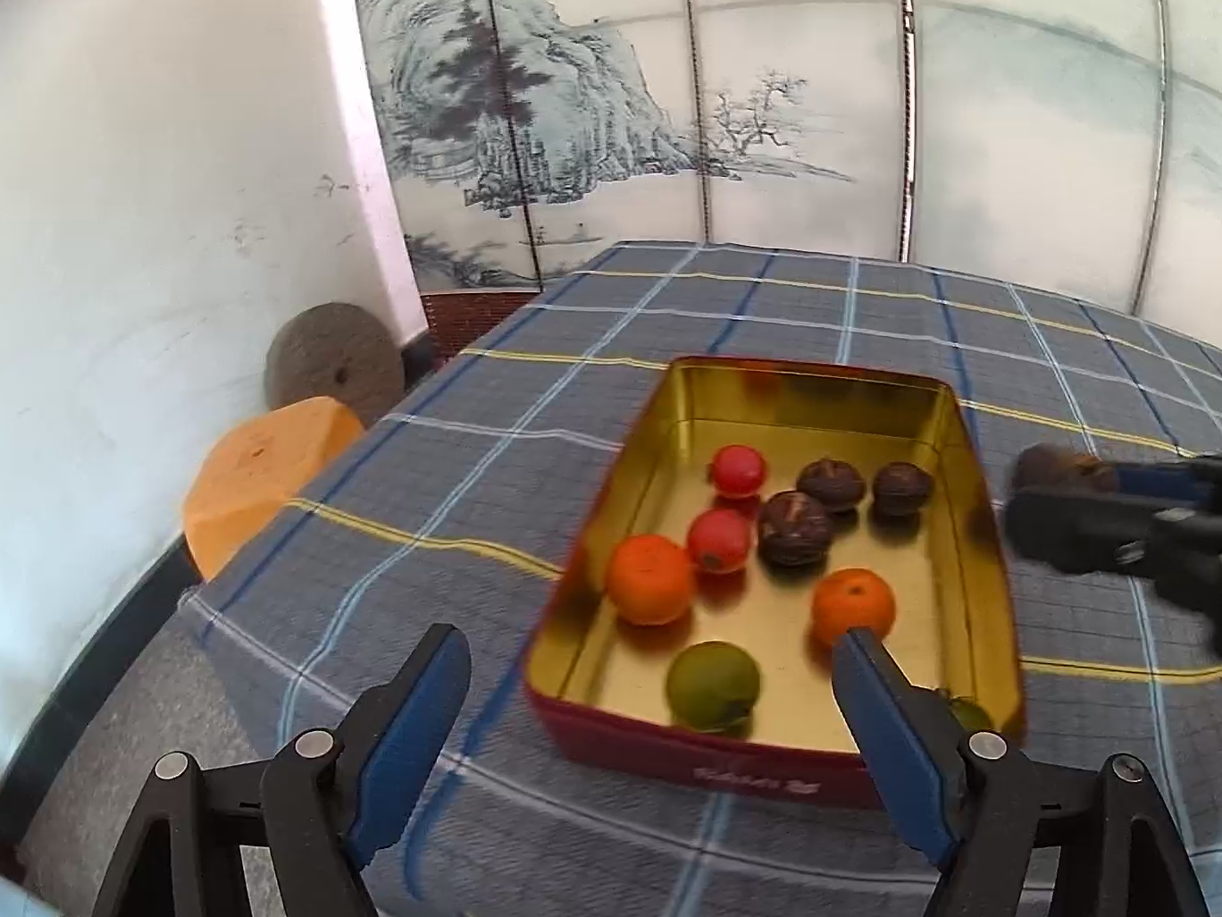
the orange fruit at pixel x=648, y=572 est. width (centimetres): 3.8
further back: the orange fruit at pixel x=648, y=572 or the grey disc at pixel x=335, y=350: grey disc
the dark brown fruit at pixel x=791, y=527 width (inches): 1.5
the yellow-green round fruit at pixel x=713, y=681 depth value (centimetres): 18.7
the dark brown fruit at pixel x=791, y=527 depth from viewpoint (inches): 10.1
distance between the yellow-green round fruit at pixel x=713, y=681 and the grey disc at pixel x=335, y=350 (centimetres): 158.4
